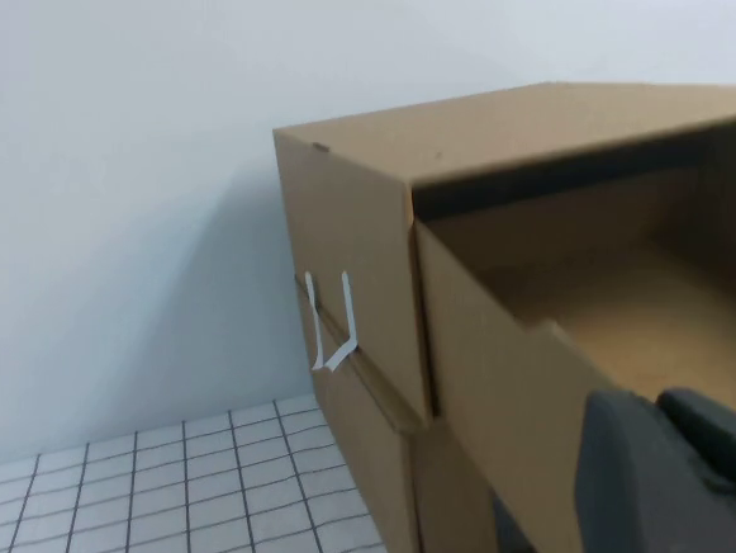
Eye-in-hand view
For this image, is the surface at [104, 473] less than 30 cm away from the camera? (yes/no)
No.
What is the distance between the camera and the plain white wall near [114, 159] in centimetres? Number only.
65.3
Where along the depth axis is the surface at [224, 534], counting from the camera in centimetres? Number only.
59.4
